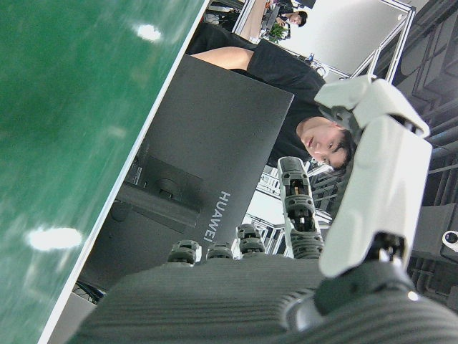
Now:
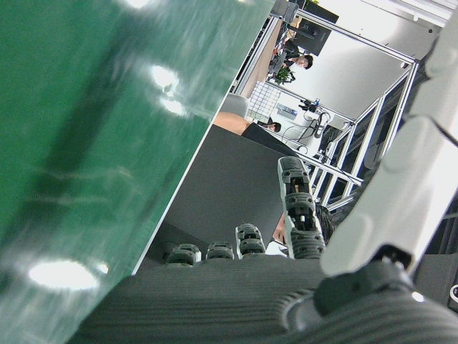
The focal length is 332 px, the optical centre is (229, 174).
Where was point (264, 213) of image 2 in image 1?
[254, 146]
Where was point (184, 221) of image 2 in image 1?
[176, 158]
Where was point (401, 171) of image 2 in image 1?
moved
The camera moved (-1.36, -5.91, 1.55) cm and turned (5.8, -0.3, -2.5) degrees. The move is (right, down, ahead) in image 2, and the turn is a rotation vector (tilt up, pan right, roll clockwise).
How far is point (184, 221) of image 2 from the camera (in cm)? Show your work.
Same point in image 1: (176, 158)
Lens distortion: small
Without the rotation = (176, 158) rotated by (-5.8, 0.3, 2.5) degrees = (178, 189)
Shift in y = 189 − 221 = -32 px
Pixels from centre = 189 − 174 = 15 px
Depth = (focal length × move down − pixels from centre × move ahead) ÷ shift = (332 × (-5.91) − 15 × 1.55) ÷ (-32) = (-1962.12 − 23.25) ÷ (-32) = -1985.37 ÷ (-32) = 62.0 cm
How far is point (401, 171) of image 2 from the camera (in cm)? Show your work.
Same point in image 1: it moved, so can't triangulate
Depth ≈ 7.3 cm
